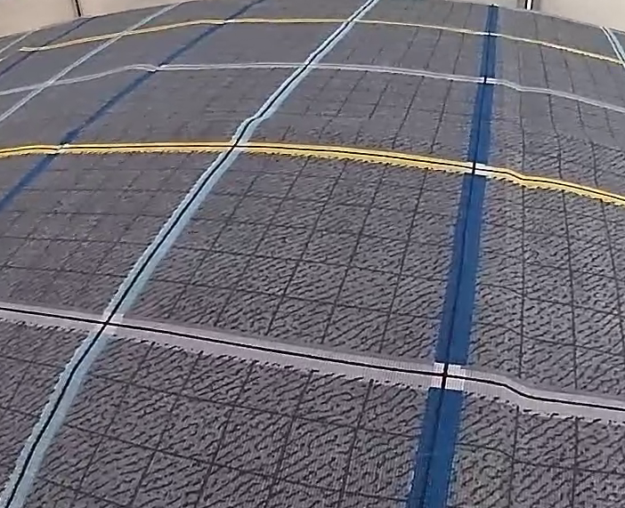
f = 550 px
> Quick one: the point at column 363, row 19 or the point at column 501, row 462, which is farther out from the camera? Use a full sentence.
When the point at column 501, row 462 and the point at column 363, row 19 are compared by camera distance, the farther is the point at column 363, row 19.
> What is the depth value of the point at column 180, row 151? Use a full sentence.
The point at column 180, row 151 sits 24.7 centimetres from the camera.
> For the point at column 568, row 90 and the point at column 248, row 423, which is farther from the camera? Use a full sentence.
In this photo, of the point at column 568, row 90 and the point at column 248, row 423, the more distant one is the point at column 568, row 90.
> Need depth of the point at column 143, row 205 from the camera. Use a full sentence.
The range from the camera to the point at column 143, row 205 is 21.5 centimetres.
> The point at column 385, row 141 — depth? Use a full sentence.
The point at column 385, row 141 is at a depth of 23.9 centimetres.
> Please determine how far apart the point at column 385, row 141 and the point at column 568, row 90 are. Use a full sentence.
The straight-line distance between the point at column 385, row 141 and the point at column 568, row 90 is 13.6 centimetres.
